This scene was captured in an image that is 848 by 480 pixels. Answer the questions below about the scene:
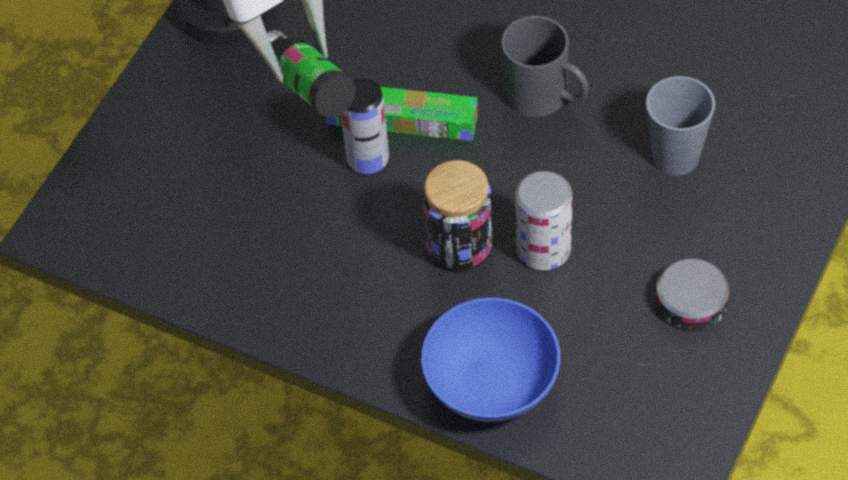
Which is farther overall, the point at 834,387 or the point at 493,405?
the point at 834,387

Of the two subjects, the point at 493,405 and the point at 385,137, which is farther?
the point at 385,137

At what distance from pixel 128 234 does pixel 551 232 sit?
531mm

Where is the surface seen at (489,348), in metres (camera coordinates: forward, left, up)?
(2.564, -0.077, -0.128)

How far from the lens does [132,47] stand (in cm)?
377.7

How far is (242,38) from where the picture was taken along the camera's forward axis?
9.314 ft

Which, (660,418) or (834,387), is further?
(834,387)

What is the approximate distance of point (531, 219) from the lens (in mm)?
2540

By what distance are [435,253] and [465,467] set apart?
0.75 meters

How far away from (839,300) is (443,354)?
1.09 m

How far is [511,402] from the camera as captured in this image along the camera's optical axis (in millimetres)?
2521

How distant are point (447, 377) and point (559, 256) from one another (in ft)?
0.68

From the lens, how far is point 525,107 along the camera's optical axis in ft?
9.01

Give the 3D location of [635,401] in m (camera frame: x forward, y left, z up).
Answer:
(2.521, -0.246, -0.188)

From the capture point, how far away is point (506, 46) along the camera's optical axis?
2.73m

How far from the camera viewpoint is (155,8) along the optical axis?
3825 mm

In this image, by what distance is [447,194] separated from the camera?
2.54 metres
